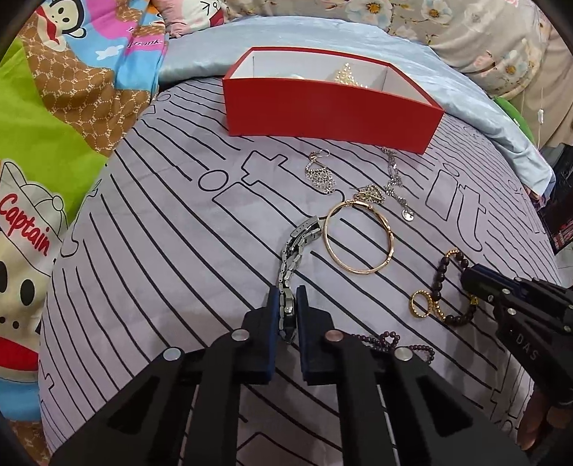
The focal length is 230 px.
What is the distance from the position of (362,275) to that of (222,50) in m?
0.458

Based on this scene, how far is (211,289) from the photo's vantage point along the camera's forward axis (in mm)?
133

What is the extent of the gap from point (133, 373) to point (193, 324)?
2.30 inches

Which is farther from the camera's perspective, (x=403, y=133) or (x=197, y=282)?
(x=403, y=133)

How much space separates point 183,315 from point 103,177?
0.180 m

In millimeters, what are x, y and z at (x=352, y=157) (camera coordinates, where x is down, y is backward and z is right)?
(-74, -205, 65)

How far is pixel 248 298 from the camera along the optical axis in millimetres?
133

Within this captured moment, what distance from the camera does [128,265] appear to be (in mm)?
134

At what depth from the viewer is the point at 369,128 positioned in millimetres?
203

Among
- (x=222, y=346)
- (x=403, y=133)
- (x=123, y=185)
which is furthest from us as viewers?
(x=403, y=133)

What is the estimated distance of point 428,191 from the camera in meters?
0.191

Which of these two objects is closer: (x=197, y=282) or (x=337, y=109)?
(x=197, y=282)

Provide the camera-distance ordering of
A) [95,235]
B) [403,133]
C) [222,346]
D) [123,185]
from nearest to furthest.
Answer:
[222,346], [95,235], [123,185], [403,133]

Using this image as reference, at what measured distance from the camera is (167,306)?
0.124 metres

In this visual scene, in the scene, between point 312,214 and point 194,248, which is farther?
point 312,214

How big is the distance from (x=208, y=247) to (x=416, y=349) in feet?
0.520

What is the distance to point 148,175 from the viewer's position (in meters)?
0.179

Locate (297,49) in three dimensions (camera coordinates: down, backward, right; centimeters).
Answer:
(-28.5, -26.3, 1.6)

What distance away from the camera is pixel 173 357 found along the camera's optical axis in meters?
0.063

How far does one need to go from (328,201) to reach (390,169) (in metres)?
0.083

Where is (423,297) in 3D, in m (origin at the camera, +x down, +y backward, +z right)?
(0.047, -0.137, 0.100)

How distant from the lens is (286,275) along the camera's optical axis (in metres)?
0.139

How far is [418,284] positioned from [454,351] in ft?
0.207
